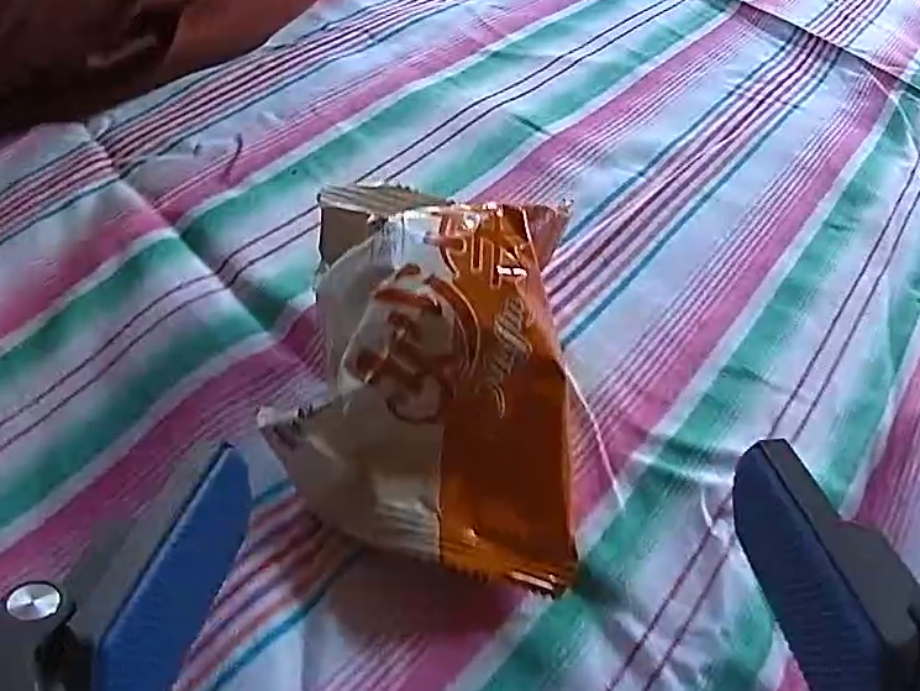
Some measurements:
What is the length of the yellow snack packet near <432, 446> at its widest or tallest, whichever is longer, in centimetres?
About 8.9 cm

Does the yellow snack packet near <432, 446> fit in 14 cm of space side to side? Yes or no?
Yes

